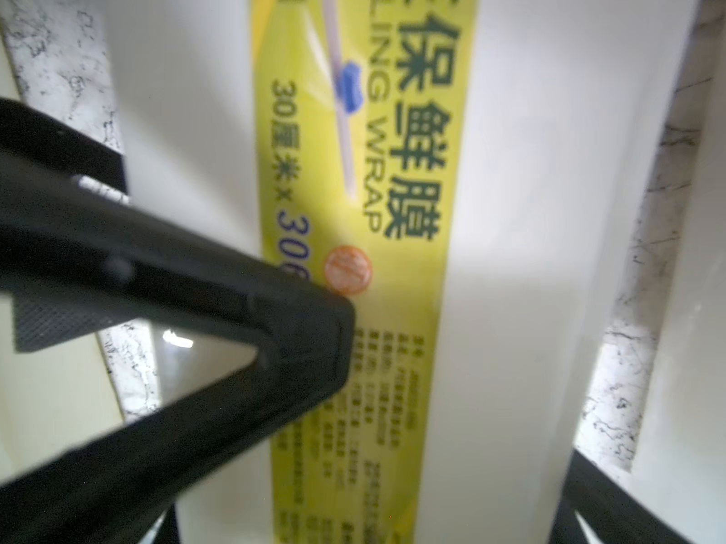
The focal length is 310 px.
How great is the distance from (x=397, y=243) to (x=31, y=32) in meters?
0.223

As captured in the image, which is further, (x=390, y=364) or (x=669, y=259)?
(x=669, y=259)

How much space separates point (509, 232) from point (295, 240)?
42 millimetres

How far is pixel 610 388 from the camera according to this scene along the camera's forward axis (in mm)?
134

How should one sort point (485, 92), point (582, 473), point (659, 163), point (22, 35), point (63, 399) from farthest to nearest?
point (63, 399) > point (22, 35) > point (659, 163) > point (582, 473) > point (485, 92)

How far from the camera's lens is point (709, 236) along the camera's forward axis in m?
0.111

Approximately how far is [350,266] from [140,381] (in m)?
0.207

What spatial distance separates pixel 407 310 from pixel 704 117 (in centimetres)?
13.2

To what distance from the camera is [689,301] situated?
0.118 m

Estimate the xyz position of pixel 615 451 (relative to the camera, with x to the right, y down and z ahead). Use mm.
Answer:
(119, 78, 140)

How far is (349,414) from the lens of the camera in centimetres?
6.9

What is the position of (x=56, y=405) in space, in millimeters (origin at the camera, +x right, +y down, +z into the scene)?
(-177, 72, 183)

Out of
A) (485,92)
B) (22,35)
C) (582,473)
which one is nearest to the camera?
(485,92)

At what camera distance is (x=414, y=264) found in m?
0.061

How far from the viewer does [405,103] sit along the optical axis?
0.175 ft

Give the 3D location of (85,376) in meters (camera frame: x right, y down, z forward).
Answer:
(-0.169, 0.059, 0.192)

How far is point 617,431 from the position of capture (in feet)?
0.452

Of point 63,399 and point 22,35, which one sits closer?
point 22,35

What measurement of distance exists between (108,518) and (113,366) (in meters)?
0.190

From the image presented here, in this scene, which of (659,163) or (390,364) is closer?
(390,364)

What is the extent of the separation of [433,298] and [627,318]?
0.379 ft

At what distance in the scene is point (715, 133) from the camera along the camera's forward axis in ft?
0.339

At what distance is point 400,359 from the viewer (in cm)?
6.7
